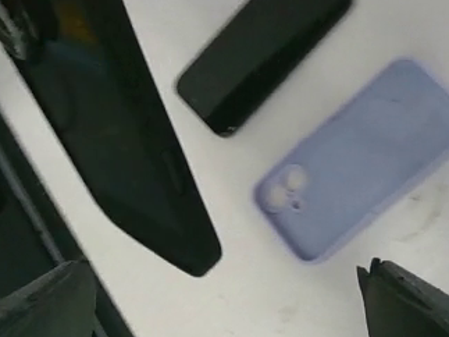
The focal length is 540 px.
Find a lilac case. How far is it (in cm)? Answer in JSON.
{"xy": [391, 135], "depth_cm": 37.0}
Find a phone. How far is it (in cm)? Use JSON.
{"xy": [302, 2], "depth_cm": 40.9}
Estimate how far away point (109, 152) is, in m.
0.179
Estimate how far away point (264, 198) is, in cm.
40.2
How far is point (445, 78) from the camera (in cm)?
36.3
